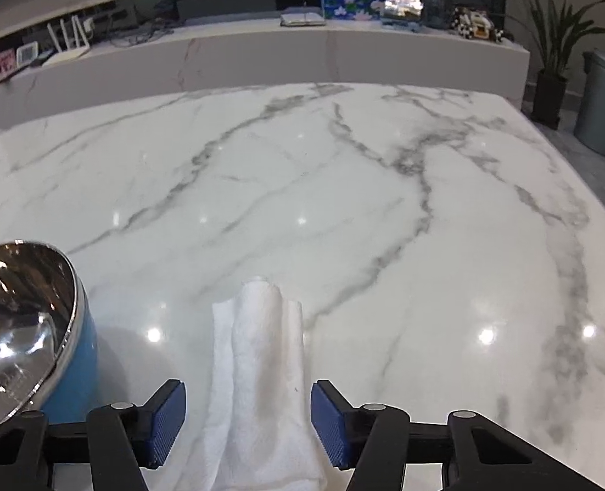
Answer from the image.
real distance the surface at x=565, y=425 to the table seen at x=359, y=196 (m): 0.22
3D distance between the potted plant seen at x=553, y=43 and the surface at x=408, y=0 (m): 0.58
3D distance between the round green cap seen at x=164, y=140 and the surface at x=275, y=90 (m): not in this picture
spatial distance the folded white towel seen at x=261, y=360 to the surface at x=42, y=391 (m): 0.10
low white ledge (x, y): x=250, y=48
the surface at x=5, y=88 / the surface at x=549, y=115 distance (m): 2.15
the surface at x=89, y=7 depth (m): 1.30
